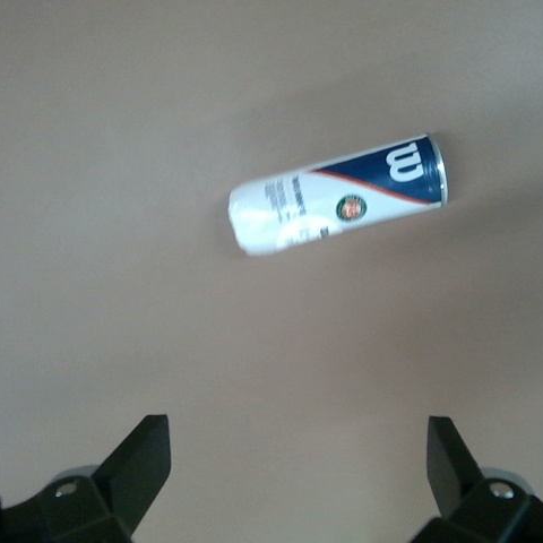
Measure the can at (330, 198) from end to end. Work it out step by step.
Actual span ≈ 20.9 cm
Edges: (232, 225), (444, 168)
Apparent span = √((444 - 232)² + (225 - 168)²) = 220 px
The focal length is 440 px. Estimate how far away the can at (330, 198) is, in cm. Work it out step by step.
Distance from the camera = focal length · actual span / apparent span = 440 · 20.9 / 220 = 41.8 cm
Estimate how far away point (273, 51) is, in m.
0.449
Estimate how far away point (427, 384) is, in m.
0.545
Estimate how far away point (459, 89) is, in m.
0.456
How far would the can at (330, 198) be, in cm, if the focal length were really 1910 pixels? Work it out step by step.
Distance from the camera = focal length · actual span / apparent span = 1910 · 20.9 / 220 = 181.4 cm
